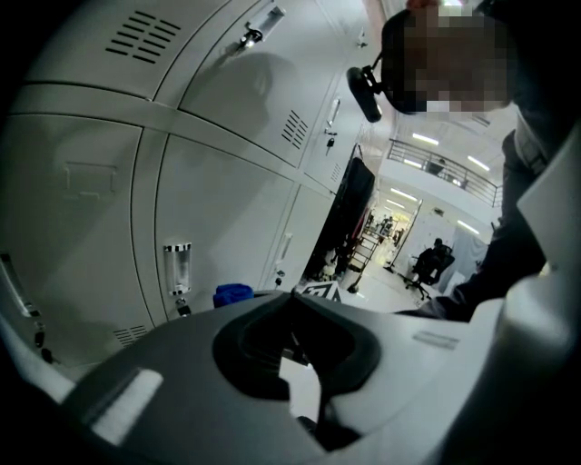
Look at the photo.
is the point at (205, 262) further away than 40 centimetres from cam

No

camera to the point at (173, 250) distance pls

16.4 centimetres

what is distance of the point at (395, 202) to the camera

357.0 centimetres

